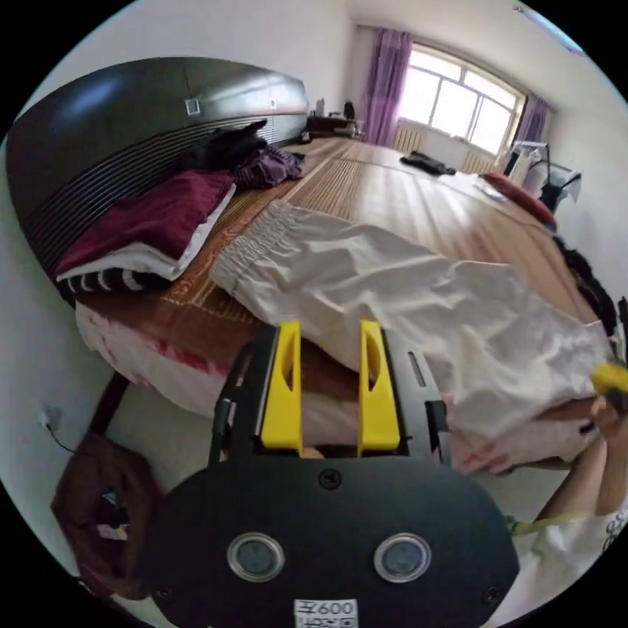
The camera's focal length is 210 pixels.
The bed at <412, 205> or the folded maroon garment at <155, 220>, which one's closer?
folded maroon garment

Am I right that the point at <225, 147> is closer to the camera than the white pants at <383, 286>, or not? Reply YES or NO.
NO

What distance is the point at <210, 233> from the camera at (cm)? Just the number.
60.8

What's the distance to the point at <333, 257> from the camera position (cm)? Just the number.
46.4

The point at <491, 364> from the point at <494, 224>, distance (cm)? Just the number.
120.0

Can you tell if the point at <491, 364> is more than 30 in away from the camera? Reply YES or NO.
NO

